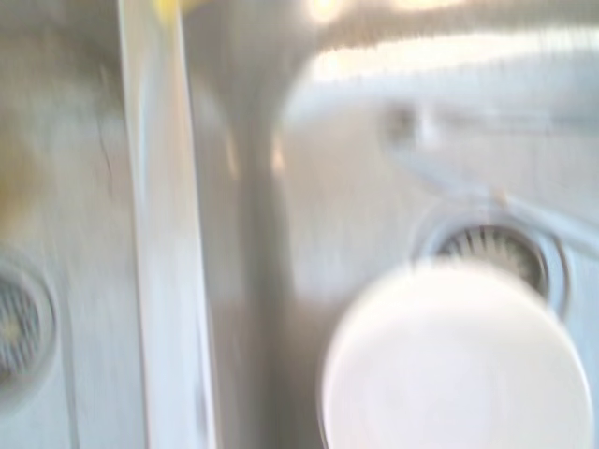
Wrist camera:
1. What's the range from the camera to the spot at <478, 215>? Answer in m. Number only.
0.417
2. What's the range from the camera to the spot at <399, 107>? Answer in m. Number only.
0.426
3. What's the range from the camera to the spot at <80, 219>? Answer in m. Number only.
0.420
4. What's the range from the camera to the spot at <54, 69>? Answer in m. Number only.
0.431
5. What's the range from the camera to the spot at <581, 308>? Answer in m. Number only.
0.409
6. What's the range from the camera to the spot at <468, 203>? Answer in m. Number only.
0.418
